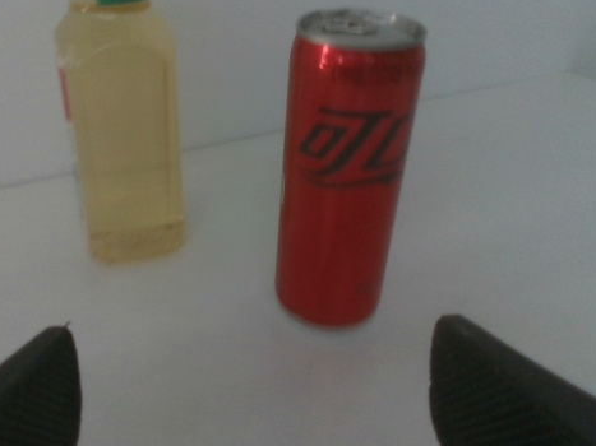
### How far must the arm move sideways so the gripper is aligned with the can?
right: 46mm

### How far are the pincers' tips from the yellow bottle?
209mm

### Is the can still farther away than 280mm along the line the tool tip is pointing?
no

